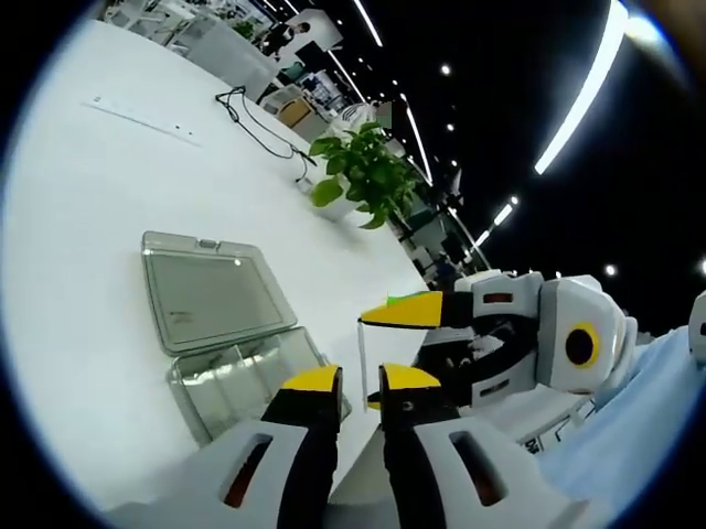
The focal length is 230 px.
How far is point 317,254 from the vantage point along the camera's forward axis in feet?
1.642

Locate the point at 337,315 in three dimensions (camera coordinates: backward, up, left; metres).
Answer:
(-0.422, -0.098, 0.040)

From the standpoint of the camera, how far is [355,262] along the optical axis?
67.5 cm

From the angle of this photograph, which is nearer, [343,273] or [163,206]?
[163,206]

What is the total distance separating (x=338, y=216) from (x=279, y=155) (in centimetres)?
27.5

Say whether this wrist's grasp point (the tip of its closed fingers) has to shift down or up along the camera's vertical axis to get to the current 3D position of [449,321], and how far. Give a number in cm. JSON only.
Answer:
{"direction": "up", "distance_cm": 2.4}

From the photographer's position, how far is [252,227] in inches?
13.78

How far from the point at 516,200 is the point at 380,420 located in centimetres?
459.6

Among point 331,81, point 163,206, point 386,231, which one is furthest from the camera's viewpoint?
point 331,81

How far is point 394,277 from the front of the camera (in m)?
0.996

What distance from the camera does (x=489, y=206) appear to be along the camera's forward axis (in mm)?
4532

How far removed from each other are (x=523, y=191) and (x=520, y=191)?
98 mm

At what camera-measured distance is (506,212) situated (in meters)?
3.908

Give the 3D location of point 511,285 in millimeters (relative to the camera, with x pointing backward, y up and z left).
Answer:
(-130, -15, -101)

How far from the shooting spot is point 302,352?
247 mm

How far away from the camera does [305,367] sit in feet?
0.809

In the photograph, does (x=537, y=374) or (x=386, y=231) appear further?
(x=386, y=231)

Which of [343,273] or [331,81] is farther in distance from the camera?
[331,81]

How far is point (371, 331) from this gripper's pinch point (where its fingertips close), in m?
0.393

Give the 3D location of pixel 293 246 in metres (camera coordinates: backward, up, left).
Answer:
(-0.436, 0.032, 0.125)

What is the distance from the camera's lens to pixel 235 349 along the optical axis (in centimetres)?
15.6

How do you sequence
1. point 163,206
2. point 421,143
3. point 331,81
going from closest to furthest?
point 163,206 → point 331,81 → point 421,143

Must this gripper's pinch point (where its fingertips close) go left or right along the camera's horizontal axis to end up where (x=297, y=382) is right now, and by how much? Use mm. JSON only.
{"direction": "left", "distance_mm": 29}

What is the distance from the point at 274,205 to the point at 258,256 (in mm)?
213

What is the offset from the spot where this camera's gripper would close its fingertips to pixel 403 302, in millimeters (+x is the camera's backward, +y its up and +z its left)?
(-11, 36, -21)

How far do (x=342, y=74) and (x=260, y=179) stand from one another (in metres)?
5.306

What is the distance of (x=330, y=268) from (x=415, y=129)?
5238 mm
